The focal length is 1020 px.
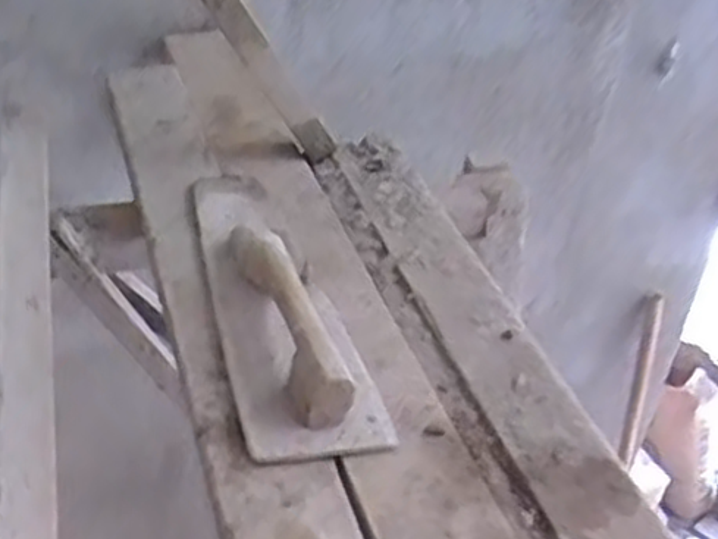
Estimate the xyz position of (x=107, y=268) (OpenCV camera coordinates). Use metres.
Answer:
(-0.342, -0.002, 1.365)

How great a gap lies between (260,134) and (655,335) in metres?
1.642

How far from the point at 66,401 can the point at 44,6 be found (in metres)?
1.060

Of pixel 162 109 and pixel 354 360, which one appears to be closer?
pixel 354 360

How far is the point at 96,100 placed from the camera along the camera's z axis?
176.6 cm

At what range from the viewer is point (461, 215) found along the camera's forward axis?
4.719 feet

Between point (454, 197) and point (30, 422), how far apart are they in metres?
0.779

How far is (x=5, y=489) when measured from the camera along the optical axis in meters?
0.751

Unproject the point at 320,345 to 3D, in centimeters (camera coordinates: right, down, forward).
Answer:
(-3.5, 7.0, 93.2)

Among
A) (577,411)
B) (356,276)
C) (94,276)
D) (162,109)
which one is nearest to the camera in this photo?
(577,411)

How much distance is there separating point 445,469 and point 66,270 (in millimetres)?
628

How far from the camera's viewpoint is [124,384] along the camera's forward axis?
235.6cm

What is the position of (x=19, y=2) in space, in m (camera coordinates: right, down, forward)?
(-0.563, -0.444, 1.675)

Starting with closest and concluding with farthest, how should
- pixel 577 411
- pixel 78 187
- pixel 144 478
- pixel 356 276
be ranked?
1. pixel 577 411
2. pixel 356 276
3. pixel 78 187
4. pixel 144 478

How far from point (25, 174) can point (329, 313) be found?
0.395 m

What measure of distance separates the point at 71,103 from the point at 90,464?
43.58 inches

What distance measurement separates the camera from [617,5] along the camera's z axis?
216.6 cm

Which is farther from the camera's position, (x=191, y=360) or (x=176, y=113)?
(x=176, y=113)

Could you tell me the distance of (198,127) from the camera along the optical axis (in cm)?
143.3

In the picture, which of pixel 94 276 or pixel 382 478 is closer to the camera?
pixel 382 478

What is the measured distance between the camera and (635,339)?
258.9 centimetres

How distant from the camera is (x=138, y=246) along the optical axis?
1.340 meters

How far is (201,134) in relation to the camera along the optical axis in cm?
141.6
